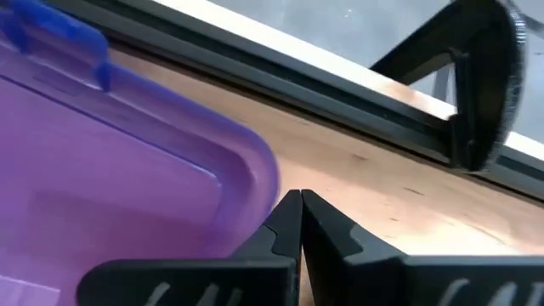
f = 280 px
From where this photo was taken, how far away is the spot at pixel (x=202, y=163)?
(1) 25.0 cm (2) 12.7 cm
2
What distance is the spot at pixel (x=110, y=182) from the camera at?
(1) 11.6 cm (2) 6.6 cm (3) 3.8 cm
1
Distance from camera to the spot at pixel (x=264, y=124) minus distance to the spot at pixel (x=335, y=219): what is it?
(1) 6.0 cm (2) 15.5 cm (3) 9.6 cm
1
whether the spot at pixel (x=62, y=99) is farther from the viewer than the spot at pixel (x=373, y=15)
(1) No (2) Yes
1
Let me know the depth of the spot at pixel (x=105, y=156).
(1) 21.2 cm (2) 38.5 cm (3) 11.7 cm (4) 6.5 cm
3
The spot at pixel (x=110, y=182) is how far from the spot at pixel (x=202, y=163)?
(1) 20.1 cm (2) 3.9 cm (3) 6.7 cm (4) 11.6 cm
2
